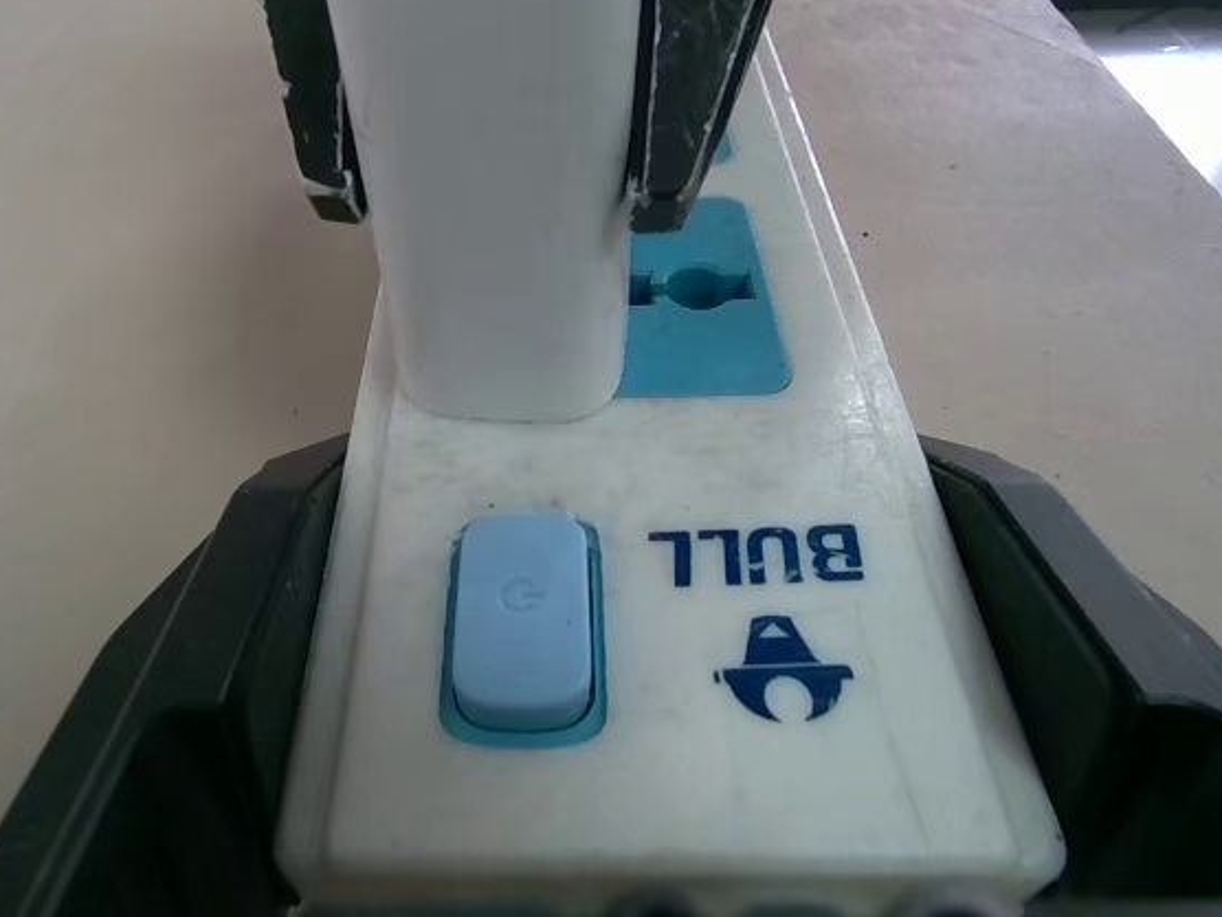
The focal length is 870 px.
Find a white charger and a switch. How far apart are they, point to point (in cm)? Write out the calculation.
White charger: at (486, 192), depth ≈ 6.8 cm
Switch: at (524, 619), depth ≈ 7.3 cm
Gap in the image plane ≈ 3.5 cm
Depth gap = 7.3 - 6.8 = 0.5 cm
Distance = √(gap in the image plane² + depth gap²) = √(3.5² + 0.5²) = 3.5 cm
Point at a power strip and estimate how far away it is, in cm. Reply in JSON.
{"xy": [708, 586], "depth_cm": 7.8}
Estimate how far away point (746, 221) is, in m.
0.114
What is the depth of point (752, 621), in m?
0.075
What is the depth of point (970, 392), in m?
0.133
